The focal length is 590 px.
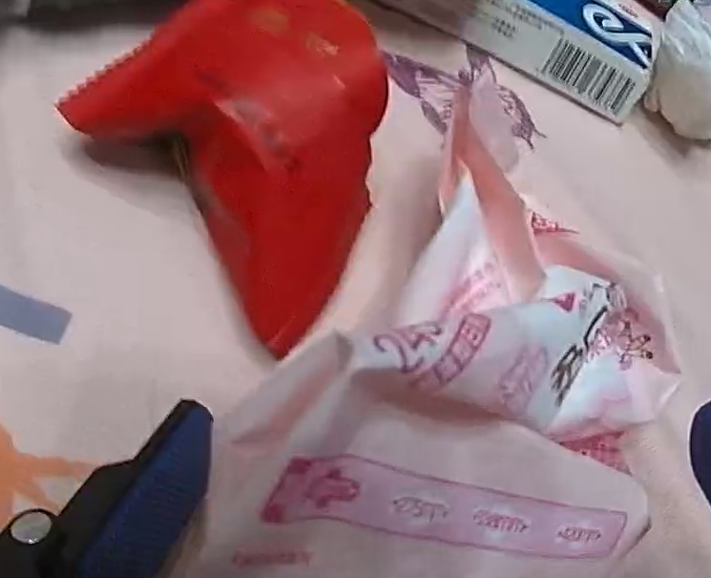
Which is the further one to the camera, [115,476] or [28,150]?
[28,150]

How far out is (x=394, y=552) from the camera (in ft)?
0.29

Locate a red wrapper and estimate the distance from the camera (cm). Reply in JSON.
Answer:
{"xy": [264, 144], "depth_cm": 11.1}

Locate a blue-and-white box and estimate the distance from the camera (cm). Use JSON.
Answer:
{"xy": [570, 39], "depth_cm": 17.5}

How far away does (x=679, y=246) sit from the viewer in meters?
0.17

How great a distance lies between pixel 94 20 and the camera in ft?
0.51

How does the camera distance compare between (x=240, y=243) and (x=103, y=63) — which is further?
(x=103, y=63)

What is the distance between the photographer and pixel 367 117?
117mm

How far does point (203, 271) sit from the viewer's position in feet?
0.44

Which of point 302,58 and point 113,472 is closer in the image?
point 113,472

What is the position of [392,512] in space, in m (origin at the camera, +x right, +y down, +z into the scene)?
(0.005, 0.036, 0.089)

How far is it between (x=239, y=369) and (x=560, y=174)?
11.2cm

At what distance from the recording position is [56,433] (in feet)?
0.36

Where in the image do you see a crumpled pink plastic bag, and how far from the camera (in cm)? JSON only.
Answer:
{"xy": [465, 488], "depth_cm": 9.1}

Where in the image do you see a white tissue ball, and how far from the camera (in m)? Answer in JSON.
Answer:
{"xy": [699, 77], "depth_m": 0.164}

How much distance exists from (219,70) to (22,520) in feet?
0.31

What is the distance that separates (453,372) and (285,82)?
68mm

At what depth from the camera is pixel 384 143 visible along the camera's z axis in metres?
0.16

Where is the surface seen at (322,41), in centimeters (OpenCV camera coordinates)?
(-0.9, -5.3, 12.0)

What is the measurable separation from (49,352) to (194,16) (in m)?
0.09

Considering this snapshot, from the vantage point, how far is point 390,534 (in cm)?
9.0
